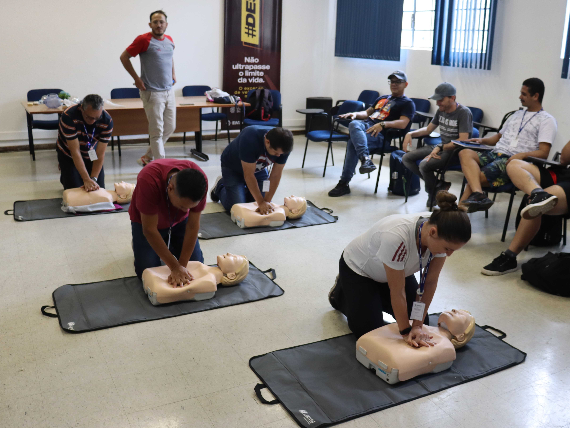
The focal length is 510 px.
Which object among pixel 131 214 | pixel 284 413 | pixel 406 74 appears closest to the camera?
pixel 284 413

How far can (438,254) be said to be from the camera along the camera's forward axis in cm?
216

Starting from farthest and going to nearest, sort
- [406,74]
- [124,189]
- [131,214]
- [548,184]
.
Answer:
[406,74]
[124,189]
[548,184]
[131,214]

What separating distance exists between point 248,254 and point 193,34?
452cm

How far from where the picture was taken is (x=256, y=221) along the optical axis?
401 centimetres

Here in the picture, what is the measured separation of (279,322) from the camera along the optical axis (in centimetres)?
273

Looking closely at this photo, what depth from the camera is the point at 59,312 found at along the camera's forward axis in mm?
2690

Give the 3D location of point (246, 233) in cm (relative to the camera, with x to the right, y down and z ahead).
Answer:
(-30, 15, 395)

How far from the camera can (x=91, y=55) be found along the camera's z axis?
6515 mm

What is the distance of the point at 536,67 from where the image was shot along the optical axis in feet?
16.7

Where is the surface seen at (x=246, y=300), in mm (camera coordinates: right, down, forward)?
(-221, 492, 2919)

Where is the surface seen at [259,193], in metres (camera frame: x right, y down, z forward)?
(-0.20, -0.16, 3.96)

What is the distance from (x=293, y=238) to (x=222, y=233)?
0.55 m

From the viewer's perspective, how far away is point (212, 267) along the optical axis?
302cm

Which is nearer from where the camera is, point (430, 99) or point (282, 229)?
point (282, 229)

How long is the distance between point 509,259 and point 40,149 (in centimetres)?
572

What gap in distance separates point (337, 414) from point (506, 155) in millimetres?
2762

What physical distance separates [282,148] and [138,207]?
120cm

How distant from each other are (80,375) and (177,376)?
42cm

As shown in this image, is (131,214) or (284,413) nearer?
(284,413)

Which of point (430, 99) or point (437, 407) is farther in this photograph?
point (430, 99)

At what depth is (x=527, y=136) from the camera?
3.91m

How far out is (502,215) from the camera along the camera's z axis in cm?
454
